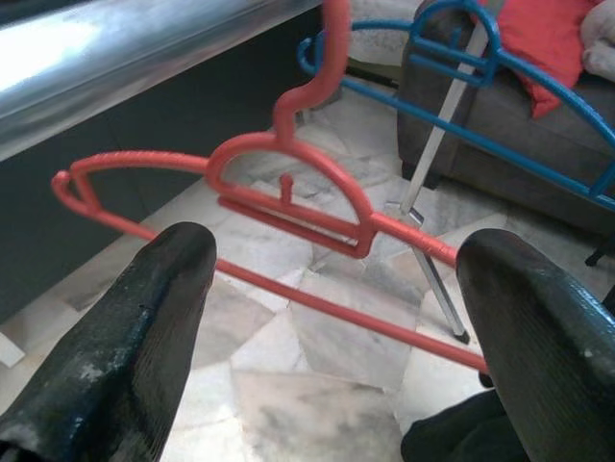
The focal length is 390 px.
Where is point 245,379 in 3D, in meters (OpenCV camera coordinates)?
(-0.133, 0.316, 0.827)

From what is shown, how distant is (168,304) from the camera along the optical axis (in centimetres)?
7.1

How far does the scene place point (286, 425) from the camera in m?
0.764

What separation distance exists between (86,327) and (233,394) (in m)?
0.821

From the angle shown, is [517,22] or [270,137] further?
[517,22]

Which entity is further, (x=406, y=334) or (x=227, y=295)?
(x=227, y=295)

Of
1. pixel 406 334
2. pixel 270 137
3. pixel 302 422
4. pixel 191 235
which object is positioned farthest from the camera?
pixel 302 422

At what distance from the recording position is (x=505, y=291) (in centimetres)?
8.0

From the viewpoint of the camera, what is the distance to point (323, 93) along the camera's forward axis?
128 mm

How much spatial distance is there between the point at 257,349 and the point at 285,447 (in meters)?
0.212

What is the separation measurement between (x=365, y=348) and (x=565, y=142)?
676 mm

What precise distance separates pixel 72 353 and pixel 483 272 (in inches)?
3.27

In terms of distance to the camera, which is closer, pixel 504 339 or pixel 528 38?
pixel 504 339

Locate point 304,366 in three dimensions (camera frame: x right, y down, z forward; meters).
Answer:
(-0.007, 0.294, 0.848)

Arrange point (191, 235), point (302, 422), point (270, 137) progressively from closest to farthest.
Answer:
1. point (191, 235)
2. point (270, 137)
3. point (302, 422)

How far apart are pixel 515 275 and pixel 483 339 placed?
0.067 feet

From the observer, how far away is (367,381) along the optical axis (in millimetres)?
825

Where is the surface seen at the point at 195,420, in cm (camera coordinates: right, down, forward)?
(-22.4, 37.6, 77.0)

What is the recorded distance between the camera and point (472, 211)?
1.190 m

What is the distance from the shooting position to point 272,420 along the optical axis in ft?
2.535

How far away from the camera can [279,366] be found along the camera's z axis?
84.8 cm

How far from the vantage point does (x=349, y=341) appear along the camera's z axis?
890 mm

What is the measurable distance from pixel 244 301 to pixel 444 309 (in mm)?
472
